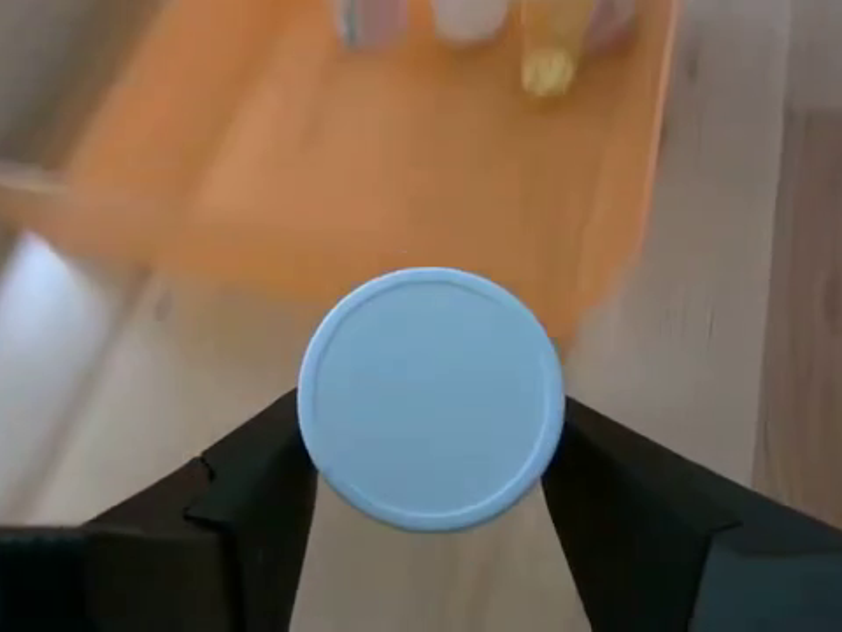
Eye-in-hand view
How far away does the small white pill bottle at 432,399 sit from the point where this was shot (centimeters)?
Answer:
about 7.8 cm
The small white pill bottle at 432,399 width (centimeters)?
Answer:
about 3.6 cm
